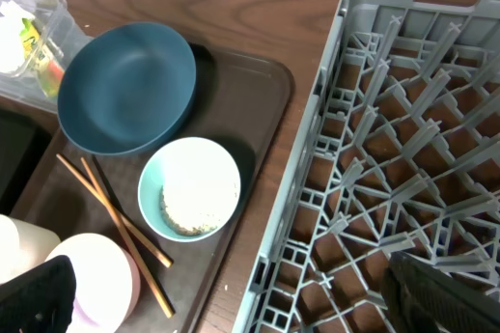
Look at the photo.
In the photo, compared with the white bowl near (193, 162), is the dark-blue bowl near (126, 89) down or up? Up
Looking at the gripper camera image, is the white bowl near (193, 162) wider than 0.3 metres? No
